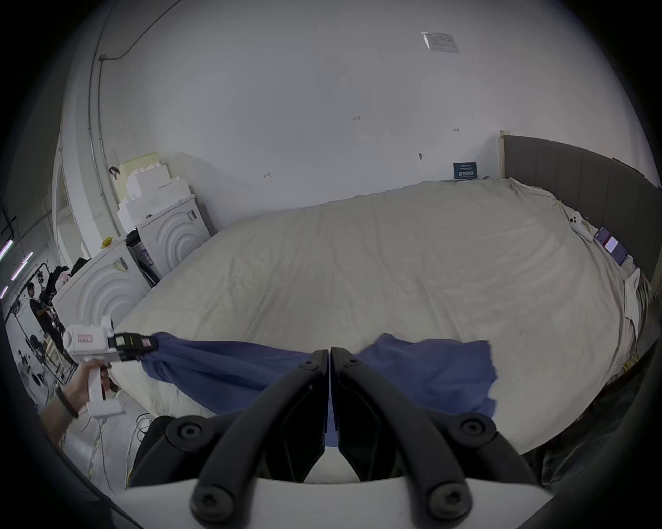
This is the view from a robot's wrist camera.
is the spot at pixel (466, 282) closer than 23 centimeters to the camera
(yes/no)
=> no
What's the z-distance of the spot at pixel (386, 166) from the camera? Reply in plain English.
=> The z-distance from the camera to the spot at pixel (386, 166) is 106.8 centimeters.
What's the spatial distance between the spot at pixel (466, 282) and the spot at pixel (260, 208)? Reply in plain English.
=> A string stretched from the spot at pixel (466, 282) to the spot at pixel (260, 208) would measure 133.1 centimeters.
The spot at pixel (341, 128) and the spot at pixel (341, 315): which of them is farther from the lens? Reply in plain English.
=> Of the spot at pixel (341, 128) and the spot at pixel (341, 315), the more remote from the camera is the spot at pixel (341, 128).
Could you check which is nearer to the camera, the spot at pixel (243, 135) or the spot at pixel (260, 208)? Reply in plain English.
=> Weighing the spot at pixel (243, 135) against the spot at pixel (260, 208) for camera distance, the nearer is the spot at pixel (243, 135).
